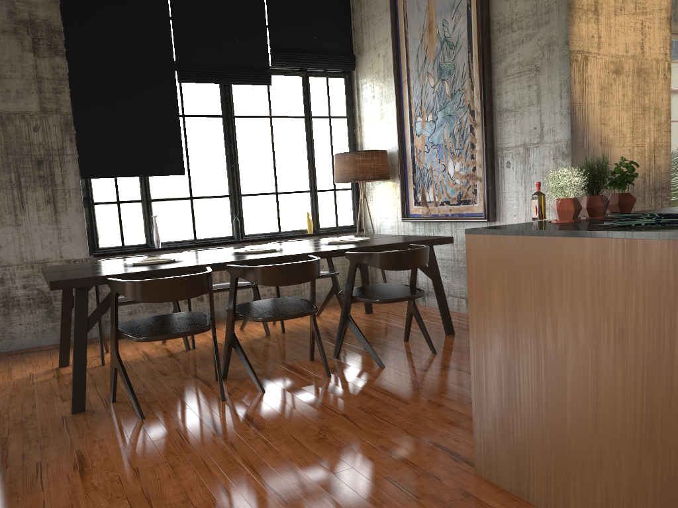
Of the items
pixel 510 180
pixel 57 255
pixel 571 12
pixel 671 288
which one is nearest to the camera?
pixel 671 288

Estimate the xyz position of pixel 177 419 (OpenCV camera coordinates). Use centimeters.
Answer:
(-113, 102, 410)

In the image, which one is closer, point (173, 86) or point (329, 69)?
point (173, 86)

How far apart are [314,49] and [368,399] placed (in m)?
5.62

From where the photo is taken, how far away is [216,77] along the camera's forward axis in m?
7.48

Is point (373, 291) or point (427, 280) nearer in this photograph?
point (373, 291)

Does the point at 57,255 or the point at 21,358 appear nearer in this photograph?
the point at 21,358

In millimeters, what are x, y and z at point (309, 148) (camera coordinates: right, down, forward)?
(-416, -1759, 8289)

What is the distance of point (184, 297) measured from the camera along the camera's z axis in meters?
4.15

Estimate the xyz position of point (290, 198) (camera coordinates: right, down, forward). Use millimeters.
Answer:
(-673, -1041, 8227)

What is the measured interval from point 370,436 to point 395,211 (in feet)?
15.9

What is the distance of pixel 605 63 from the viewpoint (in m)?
5.54

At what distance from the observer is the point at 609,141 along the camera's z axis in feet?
18.5

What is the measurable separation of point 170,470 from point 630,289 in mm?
2544

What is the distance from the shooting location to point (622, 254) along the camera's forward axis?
213 cm

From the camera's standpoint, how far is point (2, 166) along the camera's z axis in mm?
6449

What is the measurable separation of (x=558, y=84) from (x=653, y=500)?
429 cm

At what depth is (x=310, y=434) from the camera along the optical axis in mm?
3663

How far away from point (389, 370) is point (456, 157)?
9.69ft

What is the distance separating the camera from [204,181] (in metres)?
7.63

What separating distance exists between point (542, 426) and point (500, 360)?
349 mm

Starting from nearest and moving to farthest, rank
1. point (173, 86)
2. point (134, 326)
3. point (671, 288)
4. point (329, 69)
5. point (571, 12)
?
point (671, 288)
point (134, 326)
point (571, 12)
point (173, 86)
point (329, 69)

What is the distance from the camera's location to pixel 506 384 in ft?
8.99
